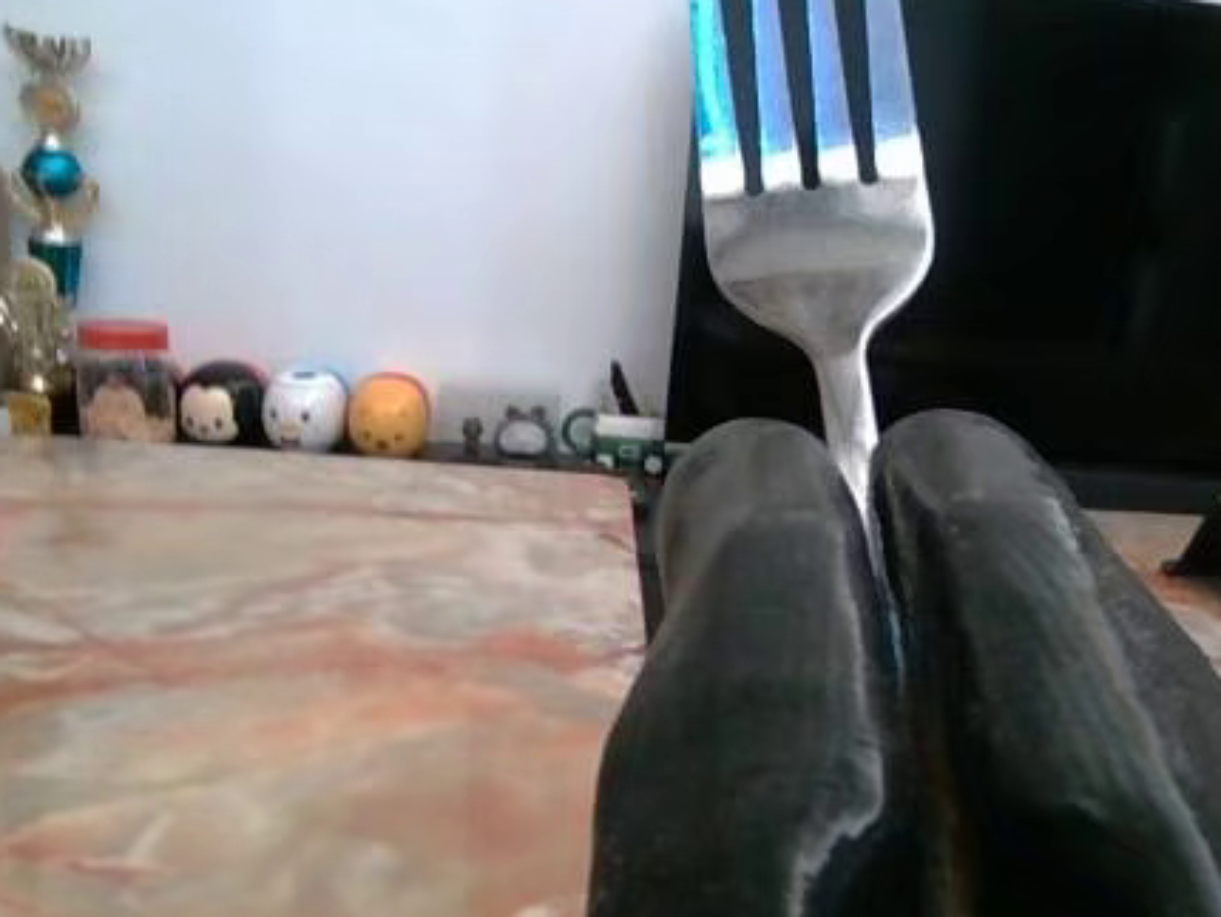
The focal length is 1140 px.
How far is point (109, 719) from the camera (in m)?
0.459
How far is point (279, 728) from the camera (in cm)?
46.9
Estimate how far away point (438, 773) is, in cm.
44.8
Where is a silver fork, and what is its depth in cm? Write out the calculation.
Location: (822, 262)
Endpoints: (702, 199), (921, 168)
Size in the image = sqrt((921 - 702)**2 + (199 - 168)**2) = 221 px
Real size ~ 2.4 cm
Depth = focal length * real size / size in the image = 1140 * 2.4 / 221 = 12.4 cm
